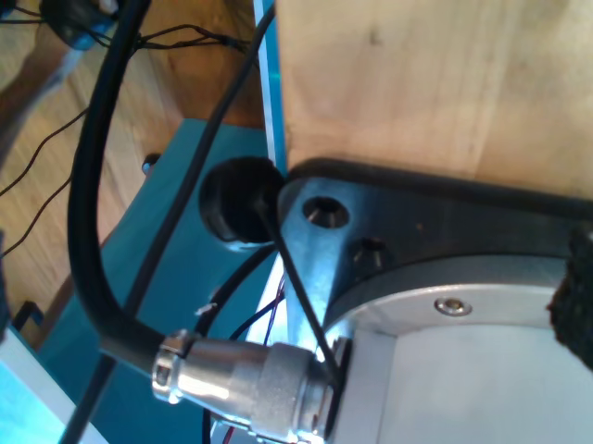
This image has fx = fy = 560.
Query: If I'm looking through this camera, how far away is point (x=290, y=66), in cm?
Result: 11 centimetres
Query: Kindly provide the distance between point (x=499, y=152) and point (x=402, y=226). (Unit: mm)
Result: 28 millimetres
